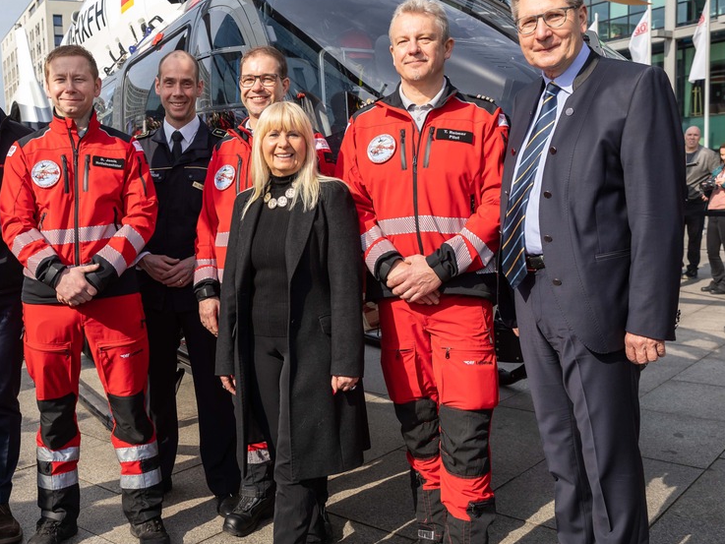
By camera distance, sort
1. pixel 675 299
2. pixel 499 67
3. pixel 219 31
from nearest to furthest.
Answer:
pixel 675 299
pixel 499 67
pixel 219 31

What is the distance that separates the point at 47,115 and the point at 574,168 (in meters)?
6.48

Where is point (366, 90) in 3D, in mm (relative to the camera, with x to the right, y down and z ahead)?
(16, -891, 3783)

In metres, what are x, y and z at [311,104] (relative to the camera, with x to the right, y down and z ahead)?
(-0.26, -0.84, 3.85)

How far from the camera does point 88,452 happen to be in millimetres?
4090

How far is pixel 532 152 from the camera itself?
2527mm

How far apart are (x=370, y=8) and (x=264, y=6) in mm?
632

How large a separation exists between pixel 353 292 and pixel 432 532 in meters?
0.93

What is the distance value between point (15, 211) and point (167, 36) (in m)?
2.67

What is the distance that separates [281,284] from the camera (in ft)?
8.51

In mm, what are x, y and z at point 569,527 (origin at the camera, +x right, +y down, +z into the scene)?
(677, 843, 2576)

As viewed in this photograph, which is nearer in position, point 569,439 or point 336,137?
point 569,439

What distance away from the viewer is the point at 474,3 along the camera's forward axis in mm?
4498

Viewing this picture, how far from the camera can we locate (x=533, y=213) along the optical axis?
2513mm

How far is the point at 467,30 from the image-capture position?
401cm

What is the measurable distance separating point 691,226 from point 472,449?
27.2 feet

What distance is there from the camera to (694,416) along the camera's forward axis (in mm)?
4637

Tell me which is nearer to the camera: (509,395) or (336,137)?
(336,137)

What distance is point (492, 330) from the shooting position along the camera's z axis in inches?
106

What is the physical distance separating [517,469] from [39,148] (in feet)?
8.75

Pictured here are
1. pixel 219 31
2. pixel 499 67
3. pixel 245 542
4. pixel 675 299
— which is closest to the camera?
pixel 675 299

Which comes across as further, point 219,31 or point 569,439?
point 219,31

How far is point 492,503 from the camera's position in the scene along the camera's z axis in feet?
8.65
